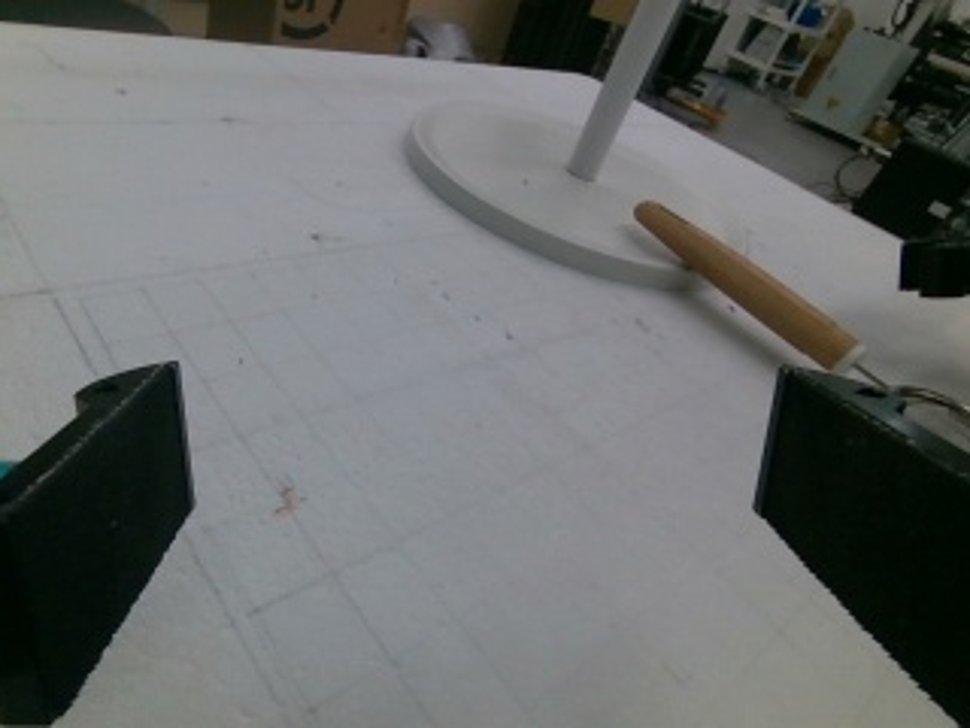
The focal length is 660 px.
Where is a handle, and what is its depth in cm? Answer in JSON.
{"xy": [768, 298], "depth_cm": 28.8}
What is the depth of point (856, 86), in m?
3.913
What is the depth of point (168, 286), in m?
0.217
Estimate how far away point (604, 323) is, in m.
0.280
